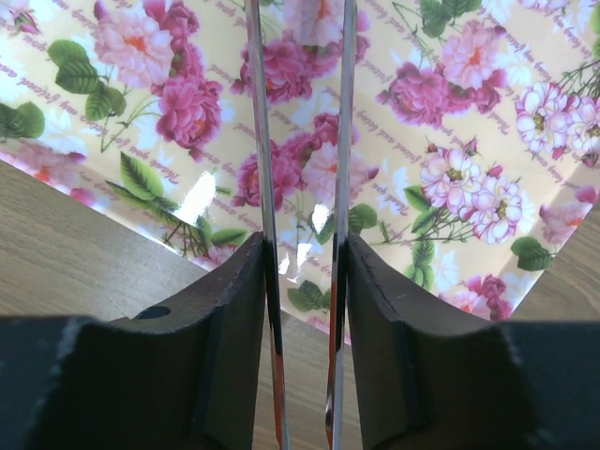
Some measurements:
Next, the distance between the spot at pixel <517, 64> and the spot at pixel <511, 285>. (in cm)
Roughly 12.2 cm in a straight line.
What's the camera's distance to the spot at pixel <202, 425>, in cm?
6.4 cm.
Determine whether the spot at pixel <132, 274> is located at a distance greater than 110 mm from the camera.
yes
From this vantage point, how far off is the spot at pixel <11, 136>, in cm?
Looks like 15.5 cm.
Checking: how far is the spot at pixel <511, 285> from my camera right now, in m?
Depth: 0.213 m.
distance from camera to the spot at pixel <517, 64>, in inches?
That's 7.4 in.
